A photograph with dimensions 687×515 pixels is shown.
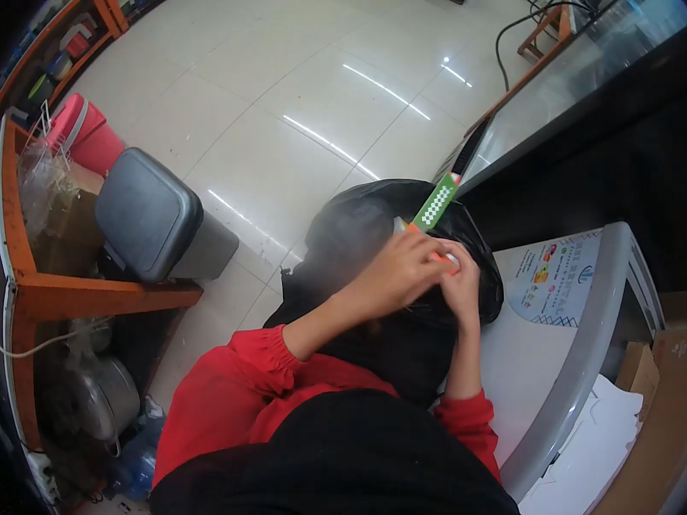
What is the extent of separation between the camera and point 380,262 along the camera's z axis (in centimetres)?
30.4

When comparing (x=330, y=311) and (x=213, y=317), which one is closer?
(x=330, y=311)

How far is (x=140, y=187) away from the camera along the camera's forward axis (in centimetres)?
48.5

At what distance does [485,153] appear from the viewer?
2.176 feet

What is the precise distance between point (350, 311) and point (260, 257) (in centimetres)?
76.6

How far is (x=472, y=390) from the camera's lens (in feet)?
1.076

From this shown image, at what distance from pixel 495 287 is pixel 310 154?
850 mm

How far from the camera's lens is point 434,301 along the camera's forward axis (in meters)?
0.468

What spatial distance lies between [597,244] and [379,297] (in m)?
0.429

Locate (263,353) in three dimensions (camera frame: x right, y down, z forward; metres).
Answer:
(-0.099, 0.116, 0.300)

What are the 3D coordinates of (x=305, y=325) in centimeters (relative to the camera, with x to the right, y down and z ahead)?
(-4.6, 8.1, 31.0)

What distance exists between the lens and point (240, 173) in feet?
3.297

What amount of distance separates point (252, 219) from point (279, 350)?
0.792m

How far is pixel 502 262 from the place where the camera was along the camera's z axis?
0.644 metres

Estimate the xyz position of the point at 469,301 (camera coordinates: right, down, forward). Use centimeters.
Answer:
(17.7, 6.3, 34.3)

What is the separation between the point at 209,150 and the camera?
1.009 m

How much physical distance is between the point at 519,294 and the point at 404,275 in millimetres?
384

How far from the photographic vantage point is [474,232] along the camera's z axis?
549 millimetres

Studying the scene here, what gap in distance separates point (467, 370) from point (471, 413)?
0.074m
